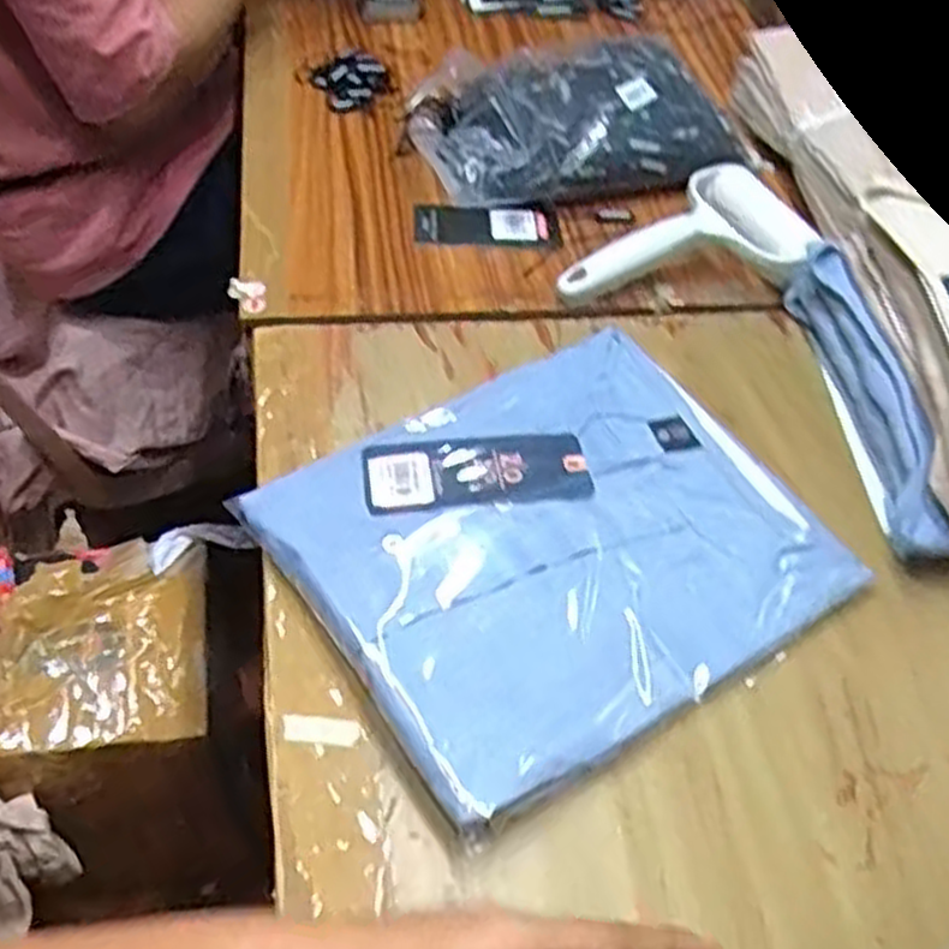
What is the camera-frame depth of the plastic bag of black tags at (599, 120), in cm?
74.0
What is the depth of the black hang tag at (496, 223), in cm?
69.7
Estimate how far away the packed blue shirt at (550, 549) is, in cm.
49.5
